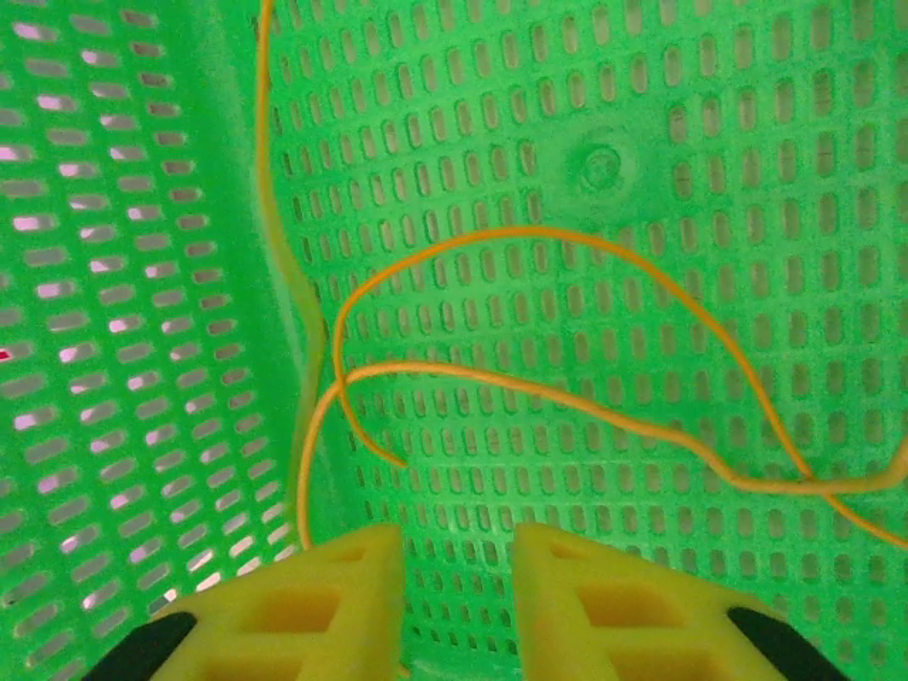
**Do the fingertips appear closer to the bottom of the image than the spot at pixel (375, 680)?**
No.

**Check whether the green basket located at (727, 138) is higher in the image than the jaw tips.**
Yes.

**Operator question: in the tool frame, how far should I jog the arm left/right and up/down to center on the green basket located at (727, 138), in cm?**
The gripper should go 5.6 cm to the right and 6.0 cm up.

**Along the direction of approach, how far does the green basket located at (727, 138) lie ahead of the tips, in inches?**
2.1 in from the fingertips.

